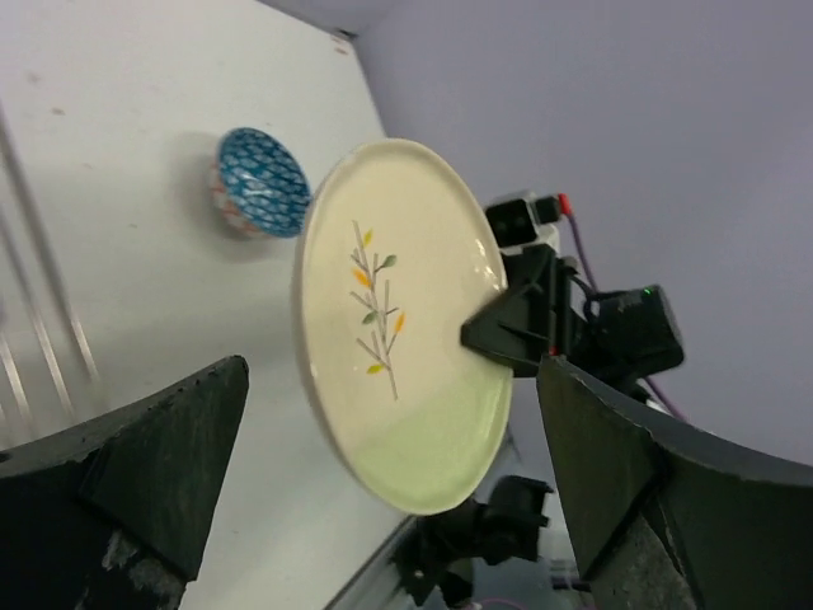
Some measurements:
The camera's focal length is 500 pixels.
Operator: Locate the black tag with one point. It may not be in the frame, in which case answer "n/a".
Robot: n/a
